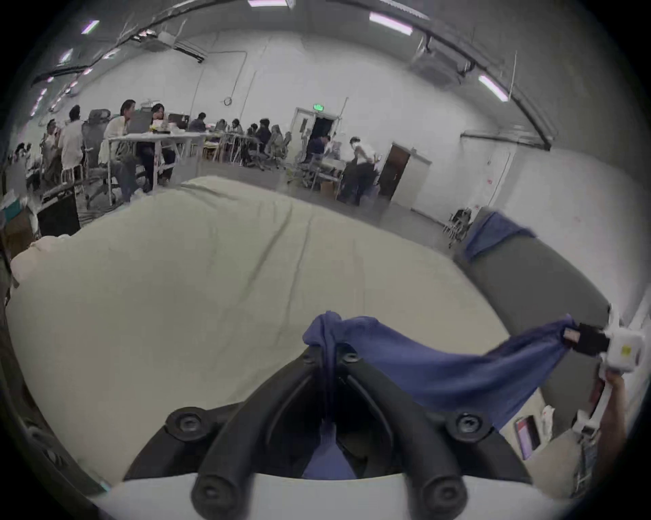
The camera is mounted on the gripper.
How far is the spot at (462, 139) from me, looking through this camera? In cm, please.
531 cm from the camera.
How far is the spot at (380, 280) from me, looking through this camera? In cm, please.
71 cm from the camera.
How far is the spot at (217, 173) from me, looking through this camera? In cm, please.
307 cm from the camera.
